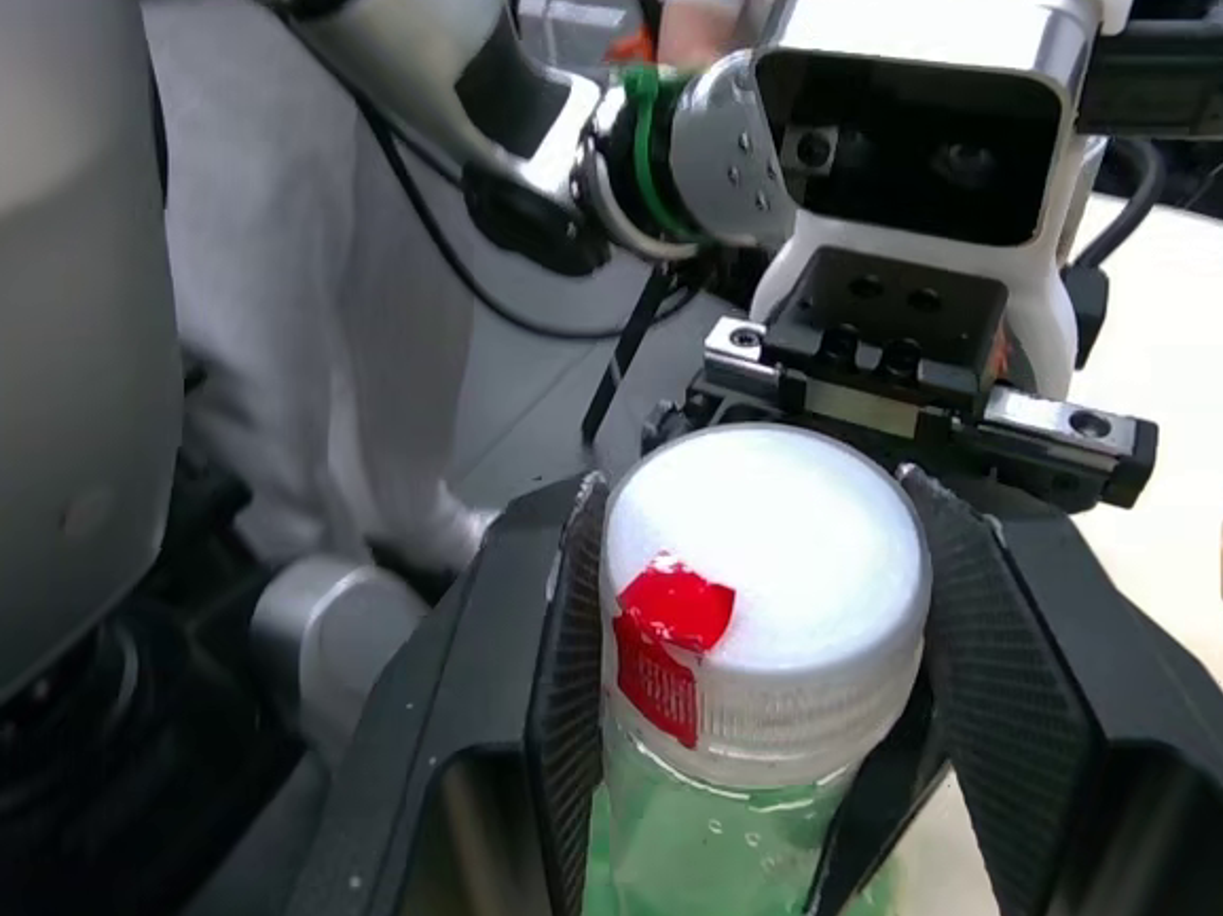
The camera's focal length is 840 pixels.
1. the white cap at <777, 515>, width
roughly 3 centimetres
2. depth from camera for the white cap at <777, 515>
roughly 9 centimetres
